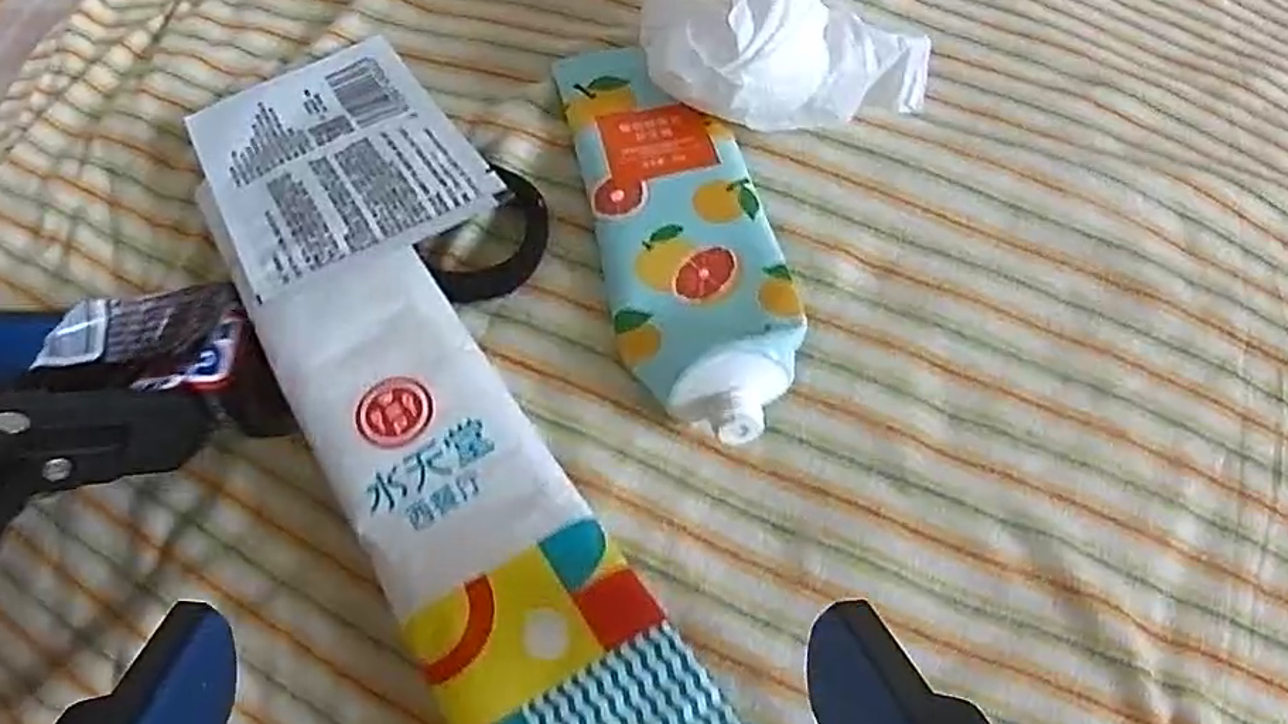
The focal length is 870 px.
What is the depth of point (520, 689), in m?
0.13
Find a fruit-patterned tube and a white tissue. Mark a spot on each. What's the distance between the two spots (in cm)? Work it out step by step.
Fruit-patterned tube: at (700, 290), depth: about 16.9 cm
White tissue: at (755, 36), depth: about 16.3 cm
Difference in the image plane: about 5.4 cm
Depth difference = 16.9 - 16.3 = 0.6 cm
Distance = sqrt(difference in the image plane^2 + depth difference^2) = sqrt(5.4^2 + 0.6^2) = 5.4 cm
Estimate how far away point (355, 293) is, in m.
0.17
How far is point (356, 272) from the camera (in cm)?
17.7
